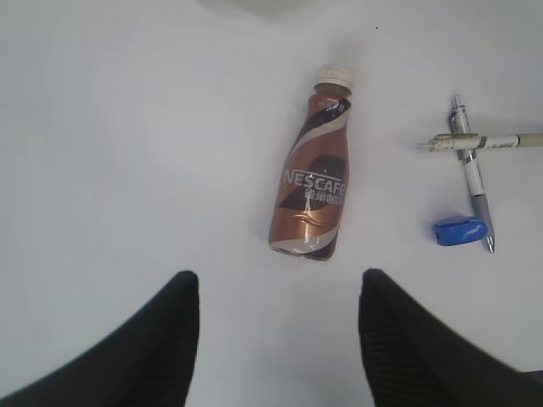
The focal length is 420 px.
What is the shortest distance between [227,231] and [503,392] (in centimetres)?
33.4

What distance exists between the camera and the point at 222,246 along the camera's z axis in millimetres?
391

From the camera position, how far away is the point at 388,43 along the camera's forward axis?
0.392m

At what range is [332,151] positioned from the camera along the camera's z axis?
34.2cm

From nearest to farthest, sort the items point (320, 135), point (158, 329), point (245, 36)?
1. point (158, 329)
2. point (320, 135)
3. point (245, 36)

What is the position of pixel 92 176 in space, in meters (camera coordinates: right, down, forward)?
(-0.165, -0.025, 0.388)

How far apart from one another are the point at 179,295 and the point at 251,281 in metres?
0.296

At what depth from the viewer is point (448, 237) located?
1.203 ft

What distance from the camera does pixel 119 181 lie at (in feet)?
1.276

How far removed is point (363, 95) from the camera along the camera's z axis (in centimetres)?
39.2

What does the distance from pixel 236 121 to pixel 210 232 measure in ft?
0.351

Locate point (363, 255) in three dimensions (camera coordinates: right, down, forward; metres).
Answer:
(0.086, 0.048, 0.394)

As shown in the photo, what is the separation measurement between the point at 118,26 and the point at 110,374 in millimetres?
387

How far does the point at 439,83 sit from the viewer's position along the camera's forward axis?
393 millimetres

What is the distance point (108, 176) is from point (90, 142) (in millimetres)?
35

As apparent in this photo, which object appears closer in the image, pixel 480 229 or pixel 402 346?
pixel 402 346

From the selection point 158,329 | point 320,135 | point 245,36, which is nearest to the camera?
point 158,329

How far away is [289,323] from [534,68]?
33.2cm

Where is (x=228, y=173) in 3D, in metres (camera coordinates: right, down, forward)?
(-0.041, -0.028, 0.390)

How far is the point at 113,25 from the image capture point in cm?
38.7

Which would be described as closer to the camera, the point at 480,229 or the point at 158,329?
the point at 158,329

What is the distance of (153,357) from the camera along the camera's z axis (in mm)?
80

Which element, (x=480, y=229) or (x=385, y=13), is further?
(x=385, y=13)
